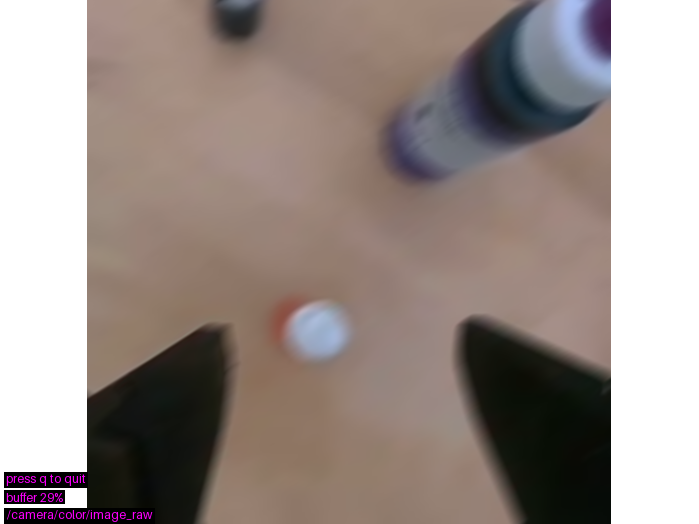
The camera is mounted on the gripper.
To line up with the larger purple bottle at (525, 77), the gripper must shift right.
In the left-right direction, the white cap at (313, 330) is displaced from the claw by 5 millimeters left.
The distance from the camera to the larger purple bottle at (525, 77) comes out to 116 millimeters.
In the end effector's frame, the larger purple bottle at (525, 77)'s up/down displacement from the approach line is 54 millimeters up.
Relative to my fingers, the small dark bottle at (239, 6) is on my left.
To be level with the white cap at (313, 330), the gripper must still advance 52 millimeters.
